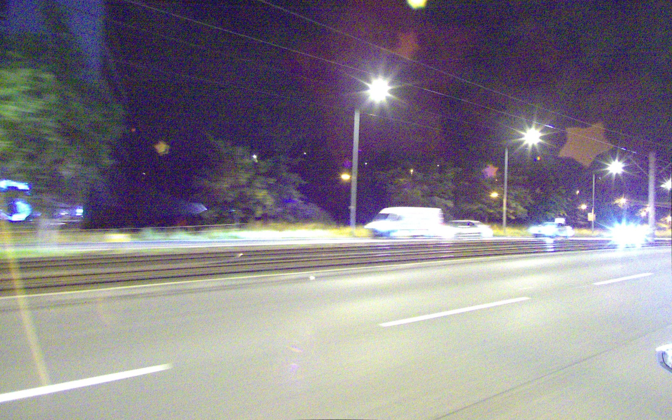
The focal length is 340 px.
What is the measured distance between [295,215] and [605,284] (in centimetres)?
3116

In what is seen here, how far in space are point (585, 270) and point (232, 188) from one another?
27.8 metres

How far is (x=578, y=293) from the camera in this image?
21.4 feet

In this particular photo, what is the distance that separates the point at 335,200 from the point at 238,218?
19.3 metres

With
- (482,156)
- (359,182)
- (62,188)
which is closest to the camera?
(62,188)

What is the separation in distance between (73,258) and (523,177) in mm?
68978

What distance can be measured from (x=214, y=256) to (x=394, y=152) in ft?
118

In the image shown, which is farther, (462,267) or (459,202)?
(459,202)

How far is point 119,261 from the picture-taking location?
9.46 meters

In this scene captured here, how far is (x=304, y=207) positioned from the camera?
4125 centimetres

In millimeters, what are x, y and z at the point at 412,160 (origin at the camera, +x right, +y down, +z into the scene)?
(9315, -6400, 43739)

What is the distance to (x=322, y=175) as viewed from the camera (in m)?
51.4

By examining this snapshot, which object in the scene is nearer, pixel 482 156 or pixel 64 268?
pixel 64 268

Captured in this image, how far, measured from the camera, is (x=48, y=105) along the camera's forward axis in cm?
1765

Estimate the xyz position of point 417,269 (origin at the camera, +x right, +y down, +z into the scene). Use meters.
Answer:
(1.94, 1.34, 8.44)

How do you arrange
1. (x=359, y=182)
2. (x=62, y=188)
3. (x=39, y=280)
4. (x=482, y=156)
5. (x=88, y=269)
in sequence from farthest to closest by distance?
(x=359, y=182) > (x=482, y=156) > (x=62, y=188) > (x=88, y=269) > (x=39, y=280)

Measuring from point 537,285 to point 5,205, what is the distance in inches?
1499

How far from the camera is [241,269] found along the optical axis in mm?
7771

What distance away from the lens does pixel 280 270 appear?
24.1 ft

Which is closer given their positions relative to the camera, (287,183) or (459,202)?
(287,183)

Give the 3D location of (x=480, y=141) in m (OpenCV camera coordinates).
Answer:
(22.03, -10.64, 53.48)

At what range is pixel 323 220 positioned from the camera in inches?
1656

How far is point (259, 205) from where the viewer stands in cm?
3203
